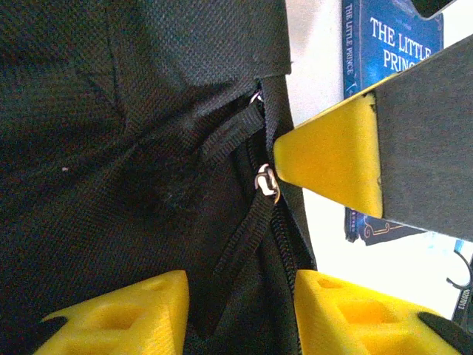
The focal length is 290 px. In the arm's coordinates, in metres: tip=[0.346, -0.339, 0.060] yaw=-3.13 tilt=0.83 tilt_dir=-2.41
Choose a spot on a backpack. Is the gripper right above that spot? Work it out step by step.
Backpack: at (145, 112)
Where the gripper would land: (227, 280)
Offset right in the picture ≈ -0.029 m
Offset up in the picture ≈ 0.053 m
Picture right, in the arm's axes = (cos(yaw), sin(yaw)) = (cos(-3.13), sin(-3.13)) = (-1.000, -0.012)
Picture up, in the arm's axes = (-sin(yaw), cos(yaw)) = (0.012, -1.000)
Move = offset right · picture right + offset up · picture up = -0.029 · (-1.000, -0.012) + 0.053 · (0.012, -1.000) = (0.030, -0.053) m
Goal = tip + move = (0.346, -0.339) + (0.030, -0.053) = (0.376, -0.392) m
Length of the move = √(0.030² + (-0.053)²) = 0.061 m
Lined up (within 0.02 m)? 0.061 ≥ 0.02, so no
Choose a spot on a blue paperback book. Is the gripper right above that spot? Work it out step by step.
Blue paperback book: at (386, 38)
Where the gripper would land: (227, 280)
Offset right in the picture ≈ 0.168 m
Offset up in the picture ≈ 0.148 m
Picture right, in the arm's axes = (cos(yaw), sin(yaw)) = (cos(-3.13), sin(-3.13)) = (-1.000, -0.012)
Picture up, in the arm's axes = (-sin(yaw), cos(yaw)) = (0.012, -1.000)
Move = offset right · picture right + offset up · picture up = 0.168 · (-1.000, -0.012) + 0.148 · (0.012, -1.000) = (-0.166, -0.150) m
Goal = tip + move = (0.346, -0.339) + (-0.166, -0.150) = (0.180, -0.489) m
Length of the move = √((-0.166)² + (-0.150)²) = 0.224 m
Lined up (within 0.02 m)? 0.224 ≥ 0.02, so no
